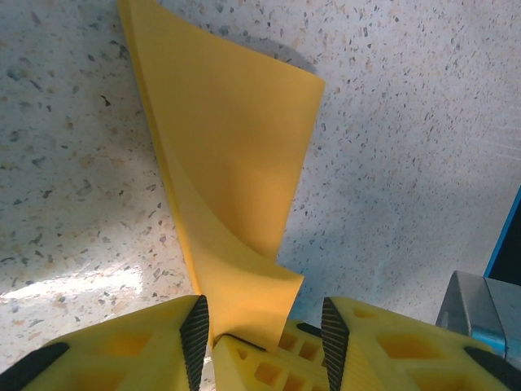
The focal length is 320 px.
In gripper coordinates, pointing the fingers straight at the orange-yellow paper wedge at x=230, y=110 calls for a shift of 1.3 centimeters left and 4.7 centimeters up.
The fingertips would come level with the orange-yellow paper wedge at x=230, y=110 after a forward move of 5.1 centimeters.
